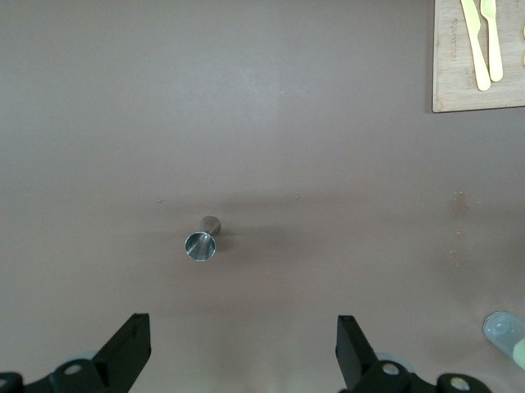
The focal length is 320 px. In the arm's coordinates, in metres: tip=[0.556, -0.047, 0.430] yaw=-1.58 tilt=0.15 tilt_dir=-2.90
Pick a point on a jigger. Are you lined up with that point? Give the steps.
Jigger: pixel (201, 247)
Spot straight below the gripper: (250, 178)
Error right in the image: about -0.080 m
Error up in the image: about -0.092 m
Image right, in the arm's axes = (cos(yaw), sin(yaw)) = (cos(-1.58), sin(-1.58)) = (-0.009, -1.000)
Image up, in the arm's axes = (-sin(yaw), cos(yaw)) = (1.000, -0.009)
Move = error right * image right + error up * image up = -0.080 * (-0.009, -1.000) + (-0.092) * (1.000, -0.009) = (-0.091, 0.081) m
New position = tip + move = (0.556, -0.047) + (-0.091, 0.081) = (0.465, 0.034) m
Distance to move = sqrt((-0.091)^2 + 0.081^2) = 0.122 m
Lined up (within 0.02 m)? 0.122 >= 0.02, so no
